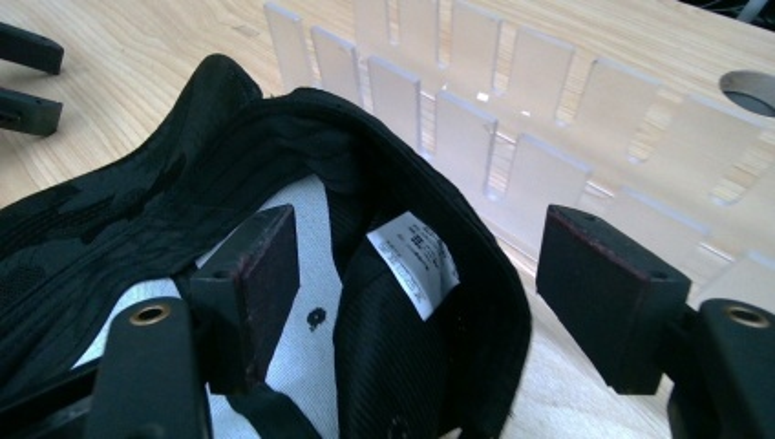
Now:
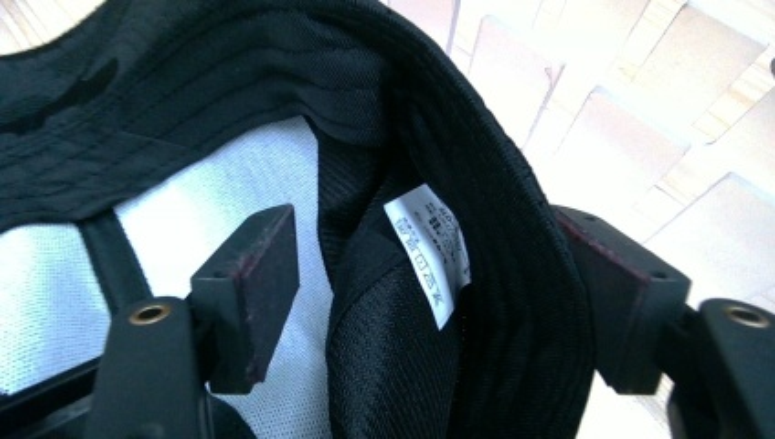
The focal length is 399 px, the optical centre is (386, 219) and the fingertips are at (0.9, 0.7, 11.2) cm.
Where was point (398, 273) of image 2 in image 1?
[382, 279]
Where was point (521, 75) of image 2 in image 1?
[470, 131]
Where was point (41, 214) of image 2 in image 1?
[148, 274]
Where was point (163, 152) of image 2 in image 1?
[223, 216]
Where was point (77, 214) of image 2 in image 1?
[171, 270]
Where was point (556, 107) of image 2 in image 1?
[499, 150]
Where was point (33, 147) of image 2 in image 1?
[139, 226]
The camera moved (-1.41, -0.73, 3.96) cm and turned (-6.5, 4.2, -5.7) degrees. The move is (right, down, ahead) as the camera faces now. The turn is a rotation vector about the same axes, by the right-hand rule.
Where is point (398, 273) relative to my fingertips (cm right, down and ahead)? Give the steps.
Same point in image 1: (382, 279)
Lens distortion: small
Corrected for the turn = (382, 279) rotated by (6.5, -4.2, 5.7) degrees = (349, 231)
Disparity in x = 349 - 398 = -49 px
Pixels from centre = 349 - 386 = -37 px
Depth = (focal length · move right - pixels from centre · move ahead) / disparity = (399 · (-1.41) - (-37) · 3.96) / (-49) = (-562.59 - (-146.52)) / (-49) = -416.07 / (-49) = 8.5 cm
Right of the camera = (x - centre x) · depth / focal length = (398 - 386) · 8.5 / 399 = 0.3 cm
Down from the camera = (y - centre y) · depth / focal length = (273 - 219) · 8.5 / 399 = 1.2 cm
Offset = (right, down, depth) - fingertips = (0.3, 1.2, 8.5) - (0.9, 0.7, 11.2) = (-0.6, 0.5, -2.7) cm
Between the fingers? maybe
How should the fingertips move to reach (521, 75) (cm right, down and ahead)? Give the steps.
Same point in image 1: (470, 131)
Lens distortion: small
Corrected for the turn = (470, 131) rotated by (6.5, -4.2, 5.7) degrees = (453, 91)
Disparity in x = 453 - 521 = -68 px
Pixels from centre = 453 - 386 = 67 px
Depth = (focal length · move right - pixels from centre · move ahead) / disparity = (399 · (-1.41) - 67 · 3.96) / (-68) = (-562.59 - 265.32) / (-68) = -827.91 / (-68) = 12.2 cm
Right of the camera = (x - centre x) · depth / focal length = (521 - 386) · 12.2 / 399 = 4.1 cm
Down from the camera = (y - centre y) · depth / focal length = (75 - 219) · 12.2 / 399 = -4.4 cm
Offset = (right, down, depth) - fingertips = (4.1, -4.4, 12.2) - (0.9, 0.7, 11.2) = (3.2, -5.1, 1.0) cm
Between the fingers? no
